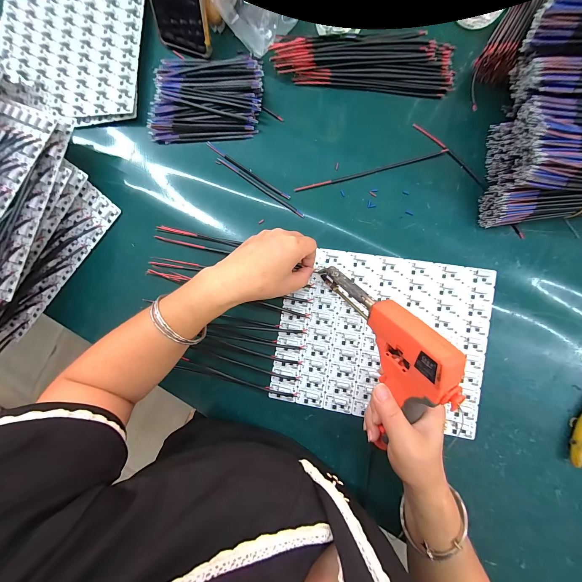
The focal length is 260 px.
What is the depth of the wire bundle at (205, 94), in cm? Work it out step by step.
Endpoints: (152, 100), (262, 99)
True size ≈ 15.1 cm
Size in pixels = √((262 − 152)² + (100 − 99)²) = 110 px
Depth = focal length × true size / size in pixels = 260 × 15.1 / 110 = 35.7 cm
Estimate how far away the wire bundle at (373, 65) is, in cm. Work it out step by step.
Endpoints: (270, 50), (452, 68)
True size ≈ 23.5 cm
Size in pixels = √((452 − 270)² + (68 − 50)²) = 183 px
Depth = focal length × true size / size in pixels = 260 × 23.5 / 183 = 33.4 cm
